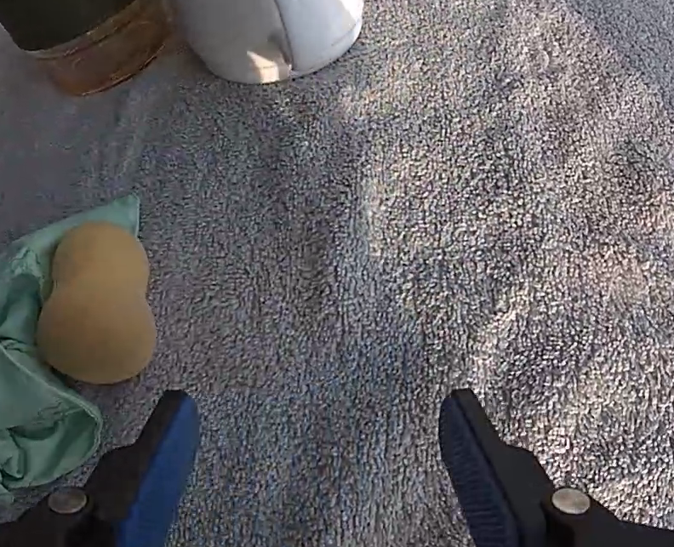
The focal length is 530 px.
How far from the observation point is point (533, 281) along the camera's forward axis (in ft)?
0.540

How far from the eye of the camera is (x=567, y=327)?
156 mm

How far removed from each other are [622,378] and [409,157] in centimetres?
11.0

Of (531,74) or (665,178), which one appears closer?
(665,178)

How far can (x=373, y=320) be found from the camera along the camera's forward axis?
16.7cm

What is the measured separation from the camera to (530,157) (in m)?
0.186

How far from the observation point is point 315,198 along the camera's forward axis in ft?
0.623

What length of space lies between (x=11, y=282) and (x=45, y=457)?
0.193 feet

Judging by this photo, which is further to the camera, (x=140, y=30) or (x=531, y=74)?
(x=140, y=30)

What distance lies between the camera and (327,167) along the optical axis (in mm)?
196

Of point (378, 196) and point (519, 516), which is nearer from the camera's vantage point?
point (519, 516)

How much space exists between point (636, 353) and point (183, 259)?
0.530ft

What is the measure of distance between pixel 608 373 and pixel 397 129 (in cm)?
12.1

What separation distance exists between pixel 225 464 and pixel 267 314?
2.02 inches

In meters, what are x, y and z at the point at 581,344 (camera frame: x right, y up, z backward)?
(0.078, -0.022, -0.152)

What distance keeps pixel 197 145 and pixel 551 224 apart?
5.76 inches

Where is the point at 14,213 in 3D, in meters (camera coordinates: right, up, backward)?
(-0.154, 0.029, -0.214)

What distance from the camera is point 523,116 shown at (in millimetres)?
197

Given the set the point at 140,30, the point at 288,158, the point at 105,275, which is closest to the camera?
the point at 105,275

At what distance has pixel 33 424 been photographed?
0.440 ft

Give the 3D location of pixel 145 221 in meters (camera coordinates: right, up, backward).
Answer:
(-0.076, 0.021, -0.198)

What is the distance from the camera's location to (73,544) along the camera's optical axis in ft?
0.216

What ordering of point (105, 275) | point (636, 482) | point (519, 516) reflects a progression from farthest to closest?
point (105, 275), point (636, 482), point (519, 516)
